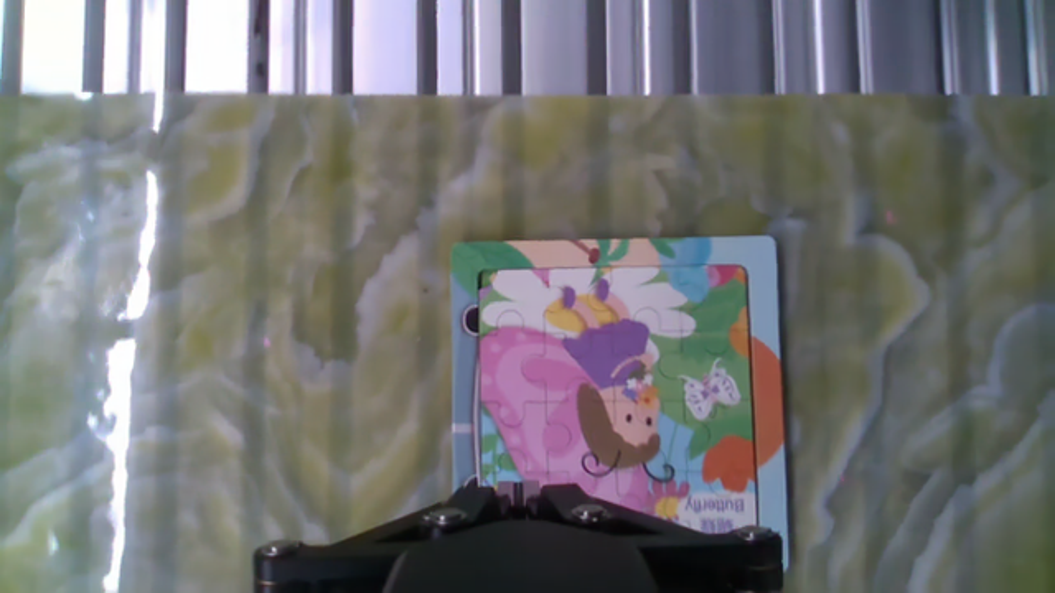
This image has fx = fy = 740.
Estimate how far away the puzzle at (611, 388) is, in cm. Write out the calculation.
Actual size ≈ 14.5 cm
Edges: (455, 391), (778, 385)
Size in pixels = sqrt((778 - 455)^2 + (391 - 385)^2) = 323 px
Depth = focal length * actual size / size in pixels = 740 * 14.5 / 323 = 33.2 cm
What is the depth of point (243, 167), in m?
0.350
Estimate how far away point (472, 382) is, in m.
0.337
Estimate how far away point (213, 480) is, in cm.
34.2
